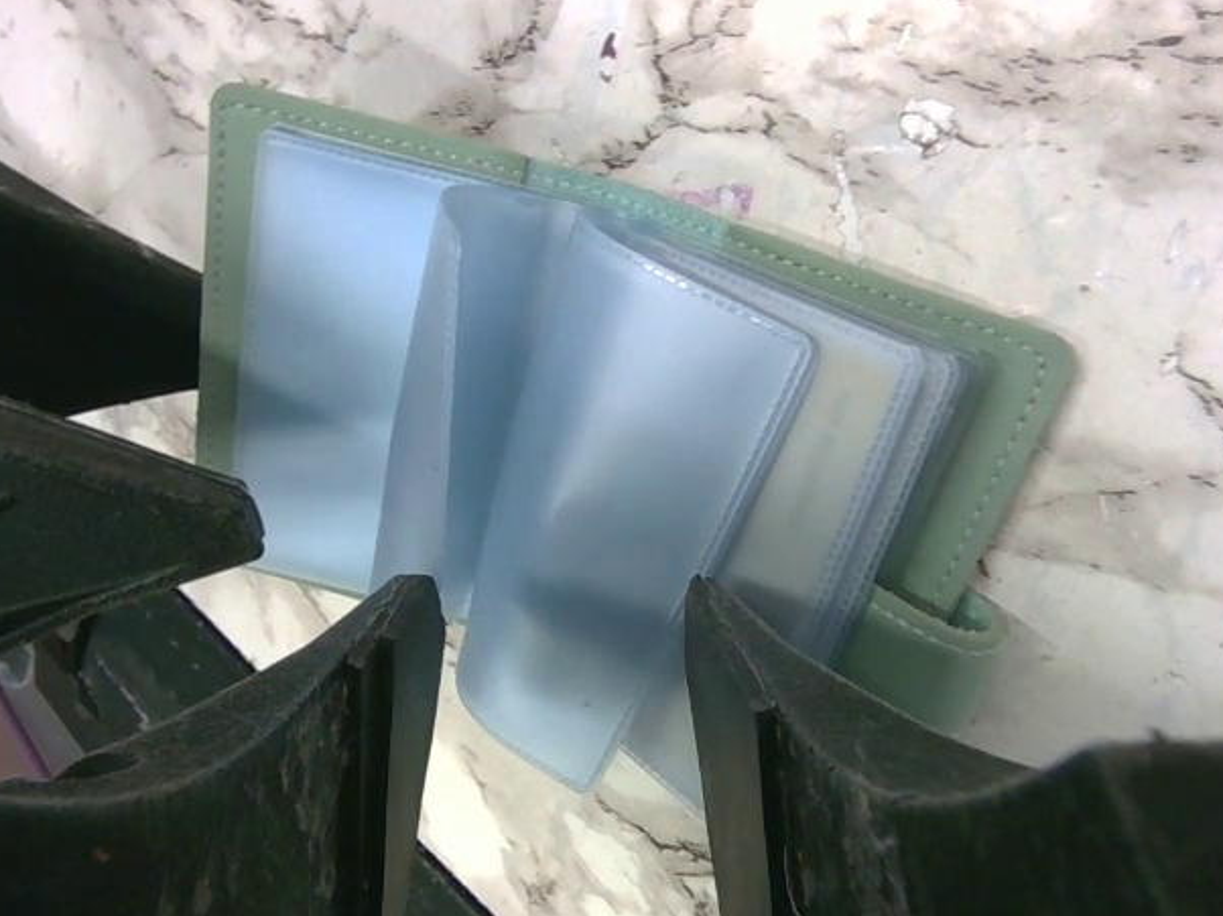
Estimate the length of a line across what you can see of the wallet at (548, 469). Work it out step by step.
Actual size ≈ 15.1 cm
Endpoints: (200, 371), (974, 591)
Apparent size = √((974 − 200)² + (591 − 371)²) = 805 px
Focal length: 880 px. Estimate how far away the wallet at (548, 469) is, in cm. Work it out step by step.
Depth = focal length × actual size / apparent size = 880 × 15.1 / 805 = 16.5 cm
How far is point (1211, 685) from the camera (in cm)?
12.3
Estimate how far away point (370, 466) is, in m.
0.176
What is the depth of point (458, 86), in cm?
18.5
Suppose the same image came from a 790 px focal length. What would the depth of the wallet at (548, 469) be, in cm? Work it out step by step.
Depth = focal length × actual size / apparent size = 790 × 15.1 / 805 = 14.8 cm
